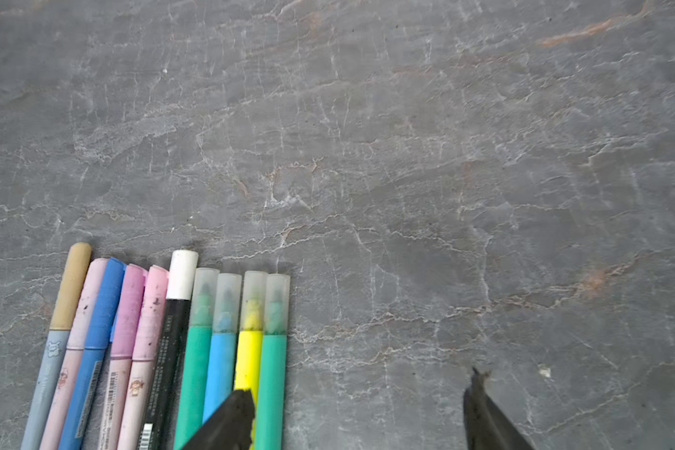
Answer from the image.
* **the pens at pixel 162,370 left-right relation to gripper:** left
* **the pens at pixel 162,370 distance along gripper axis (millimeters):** 81
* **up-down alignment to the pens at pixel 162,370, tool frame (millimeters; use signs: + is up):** -80
